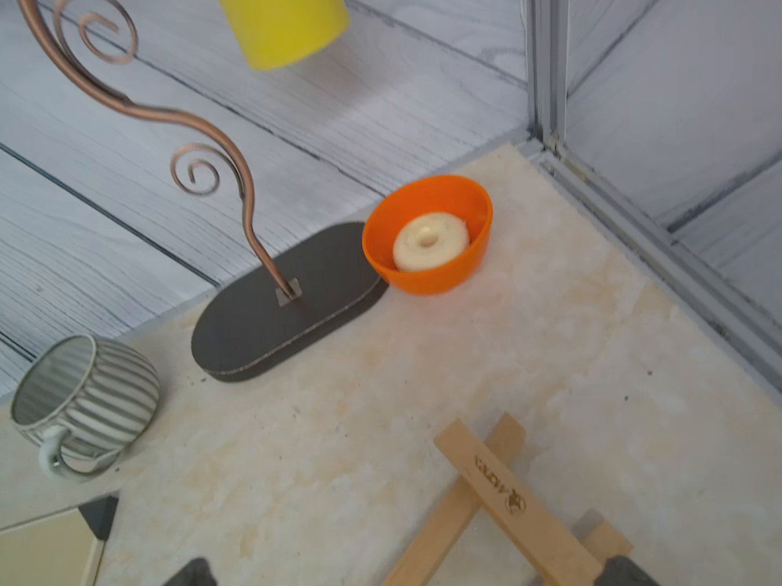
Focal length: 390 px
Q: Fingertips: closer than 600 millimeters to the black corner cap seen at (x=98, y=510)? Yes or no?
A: yes
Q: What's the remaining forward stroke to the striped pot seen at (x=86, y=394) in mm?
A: about 195 millimeters
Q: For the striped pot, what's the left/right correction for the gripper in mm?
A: left: 259 millimeters
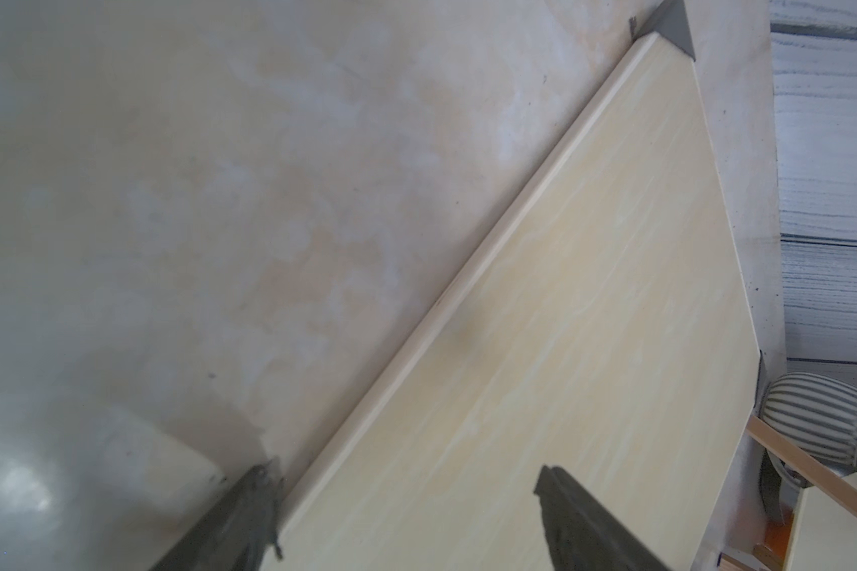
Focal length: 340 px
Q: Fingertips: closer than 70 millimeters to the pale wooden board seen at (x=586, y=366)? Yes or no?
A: no
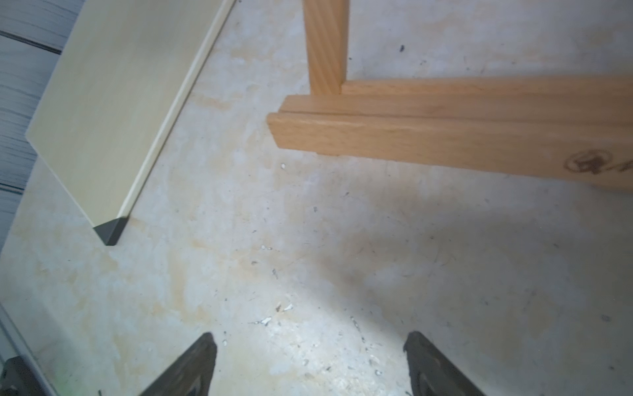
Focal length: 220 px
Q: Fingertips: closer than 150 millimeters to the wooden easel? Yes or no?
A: yes
